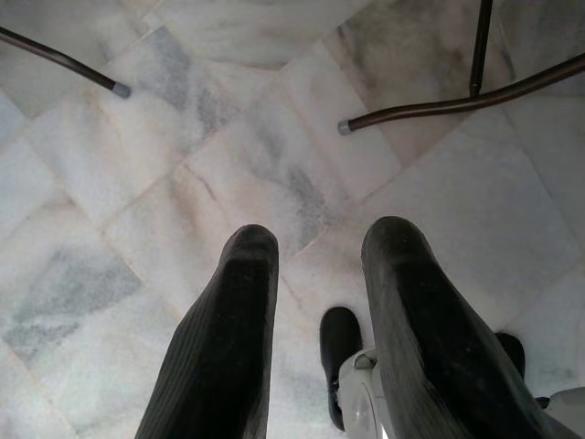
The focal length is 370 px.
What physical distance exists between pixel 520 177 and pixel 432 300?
0.744 meters

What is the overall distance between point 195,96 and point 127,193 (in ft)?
0.738

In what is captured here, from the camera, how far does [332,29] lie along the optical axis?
729mm

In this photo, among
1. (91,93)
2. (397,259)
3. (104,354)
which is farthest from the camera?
(91,93)

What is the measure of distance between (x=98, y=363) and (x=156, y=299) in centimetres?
15.0

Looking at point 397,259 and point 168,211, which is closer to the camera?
point 397,259

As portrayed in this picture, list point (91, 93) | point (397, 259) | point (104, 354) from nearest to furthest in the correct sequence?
point (397, 259) < point (104, 354) < point (91, 93)

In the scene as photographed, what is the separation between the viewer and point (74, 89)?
2.426 ft

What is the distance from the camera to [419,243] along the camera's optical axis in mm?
85

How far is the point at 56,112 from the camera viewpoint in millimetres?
734

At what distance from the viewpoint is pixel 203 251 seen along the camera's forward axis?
2.204 ft

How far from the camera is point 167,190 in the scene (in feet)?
2.263

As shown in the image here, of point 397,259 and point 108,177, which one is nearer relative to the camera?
point 397,259

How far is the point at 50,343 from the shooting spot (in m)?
0.659

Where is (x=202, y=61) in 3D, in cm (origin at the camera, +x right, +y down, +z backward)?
(-18.6, -31.3, -73.4)

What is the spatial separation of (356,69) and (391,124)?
5.13 inches

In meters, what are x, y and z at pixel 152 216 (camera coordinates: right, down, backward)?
(-0.265, -0.006, -0.684)

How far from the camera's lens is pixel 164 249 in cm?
67.4

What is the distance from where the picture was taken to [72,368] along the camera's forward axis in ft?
2.140

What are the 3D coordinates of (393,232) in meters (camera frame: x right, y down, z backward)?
(0.024, 0.003, -0.090)

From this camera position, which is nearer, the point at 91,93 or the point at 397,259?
the point at 397,259

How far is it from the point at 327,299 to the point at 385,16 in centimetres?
56.0

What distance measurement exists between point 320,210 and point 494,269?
32.4 centimetres
